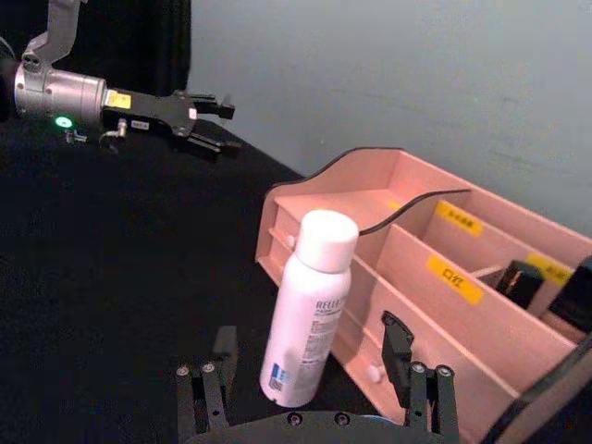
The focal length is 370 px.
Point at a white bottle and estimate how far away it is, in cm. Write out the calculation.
Location: (311, 305)
Edge pixels: (277, 300), (339, 317)
Size in pixels = sqrt((339 - 277)**2 + (317 - 300)**2) = 64 px
Actual size ~ 4.2 cm
Depth = focal length * actual size / size in pixels = 370 * 4.2 / 64 = 24.3 cm
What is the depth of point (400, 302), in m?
0.258
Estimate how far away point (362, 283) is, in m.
0.289
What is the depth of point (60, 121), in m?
0.373
